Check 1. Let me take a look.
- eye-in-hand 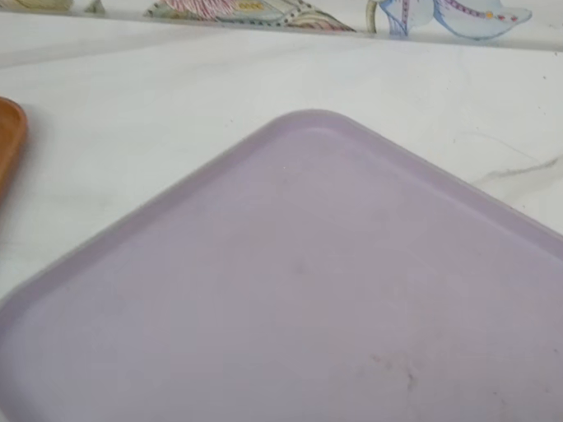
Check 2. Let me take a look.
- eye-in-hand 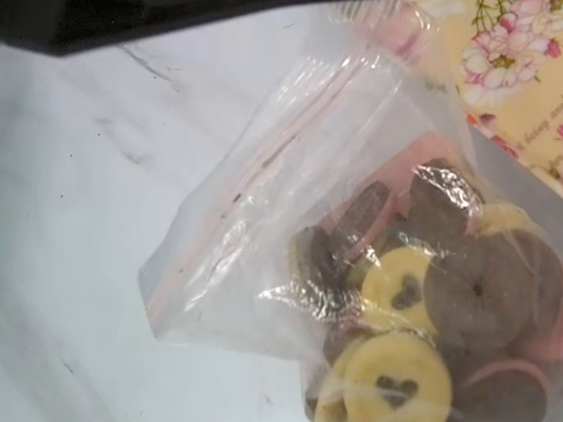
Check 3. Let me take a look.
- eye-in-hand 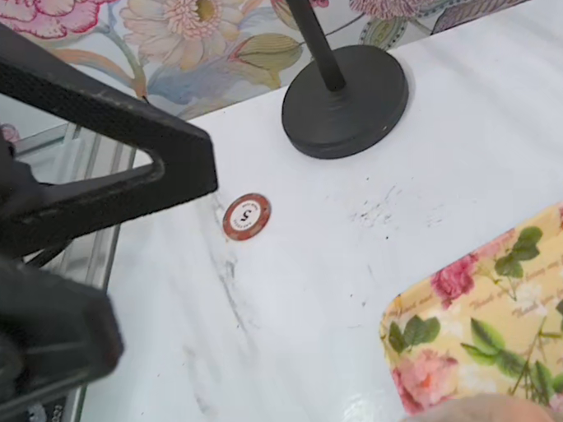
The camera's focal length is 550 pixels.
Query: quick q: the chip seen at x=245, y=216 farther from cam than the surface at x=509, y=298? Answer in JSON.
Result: {"estimate": true}
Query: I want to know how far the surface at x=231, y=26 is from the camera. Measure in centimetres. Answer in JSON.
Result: {"estimate_cm": 53.9}
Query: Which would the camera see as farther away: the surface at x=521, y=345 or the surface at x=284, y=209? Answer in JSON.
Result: {"estimate": "surface at x=284, y=209"}
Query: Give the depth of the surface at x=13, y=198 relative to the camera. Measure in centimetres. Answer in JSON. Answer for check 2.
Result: {"estimate_cm": 33.9}
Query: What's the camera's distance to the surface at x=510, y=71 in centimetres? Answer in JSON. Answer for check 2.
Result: {"estimate_cm": 22.9}
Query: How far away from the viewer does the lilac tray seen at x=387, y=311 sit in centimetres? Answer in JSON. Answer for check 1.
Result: {"estimate_cm": 26.0}
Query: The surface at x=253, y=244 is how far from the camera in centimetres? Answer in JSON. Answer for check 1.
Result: {"estimate_cm": 29.5}
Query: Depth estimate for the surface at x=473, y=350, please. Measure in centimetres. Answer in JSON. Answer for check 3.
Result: {"estimate_cm": 30.9}
